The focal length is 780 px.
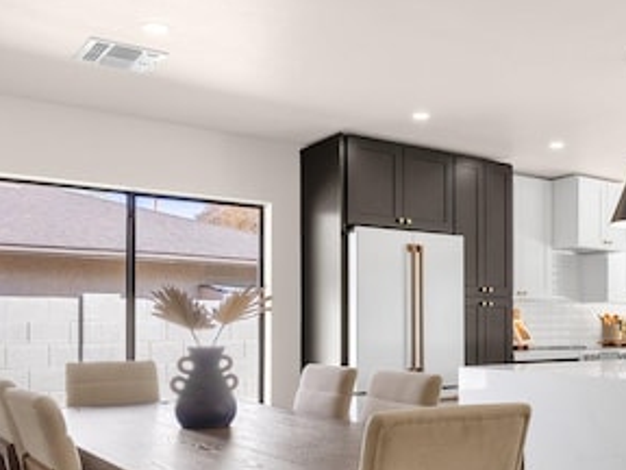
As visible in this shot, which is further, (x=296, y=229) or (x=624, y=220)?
(x=296, y=229)

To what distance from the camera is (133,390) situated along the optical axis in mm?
3897

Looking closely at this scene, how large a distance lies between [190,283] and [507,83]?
2.50 metres

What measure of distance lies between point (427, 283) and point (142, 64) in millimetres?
2372

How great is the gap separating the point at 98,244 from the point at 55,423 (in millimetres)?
3170

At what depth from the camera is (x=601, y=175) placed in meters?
6.45

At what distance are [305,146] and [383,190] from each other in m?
0.68

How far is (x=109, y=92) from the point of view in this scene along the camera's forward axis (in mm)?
4579

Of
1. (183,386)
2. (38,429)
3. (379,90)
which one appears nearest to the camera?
(38,429)

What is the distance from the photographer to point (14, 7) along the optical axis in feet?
11.3

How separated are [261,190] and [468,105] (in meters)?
1.62

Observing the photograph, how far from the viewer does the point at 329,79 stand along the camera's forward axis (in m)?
4.15

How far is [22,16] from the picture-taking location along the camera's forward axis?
353 cm

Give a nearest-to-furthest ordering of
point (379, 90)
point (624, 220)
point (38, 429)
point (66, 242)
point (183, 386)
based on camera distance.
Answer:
point (38, 429)
point (183, 386)
point (624, 220)
point (379, 90)
point (66, 242)

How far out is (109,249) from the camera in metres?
5.19

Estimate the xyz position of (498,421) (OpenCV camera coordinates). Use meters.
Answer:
(0.42, 0.42, 1.71)

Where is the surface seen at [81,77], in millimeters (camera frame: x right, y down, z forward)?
(-1138, -779, 4320)

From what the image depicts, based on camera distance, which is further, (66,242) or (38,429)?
(66,242)

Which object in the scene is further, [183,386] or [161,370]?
[161,370]

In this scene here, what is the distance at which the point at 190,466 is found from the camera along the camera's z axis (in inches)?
85.1

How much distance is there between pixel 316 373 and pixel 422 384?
2.59ft

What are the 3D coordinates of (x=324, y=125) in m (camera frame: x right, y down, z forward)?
(0.10, -0.68, 5.06)

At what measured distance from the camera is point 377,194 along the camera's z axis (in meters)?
5.30
